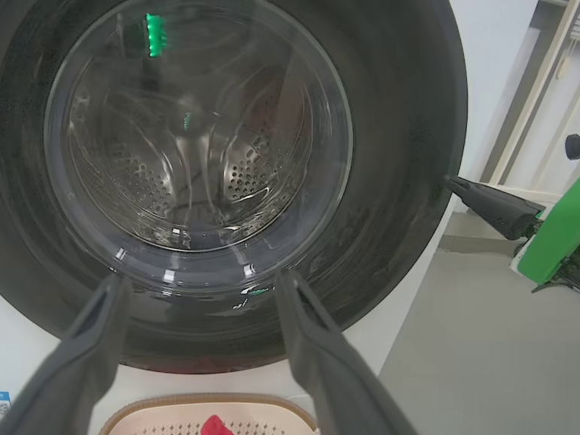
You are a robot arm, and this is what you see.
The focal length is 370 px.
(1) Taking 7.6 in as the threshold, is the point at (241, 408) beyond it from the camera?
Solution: Yes
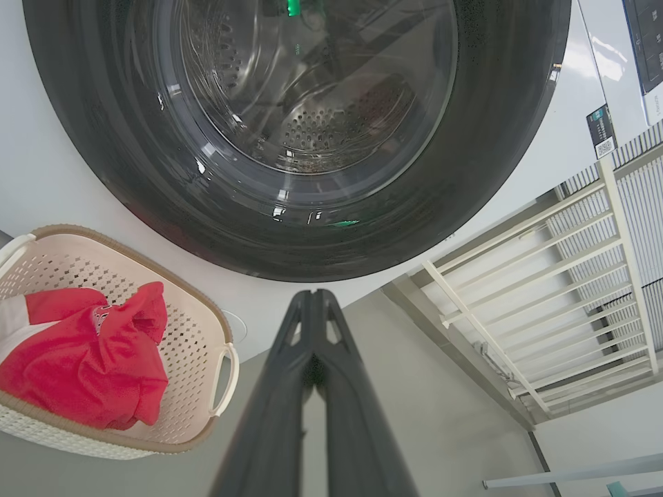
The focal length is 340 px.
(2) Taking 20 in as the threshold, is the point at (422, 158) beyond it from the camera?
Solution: No
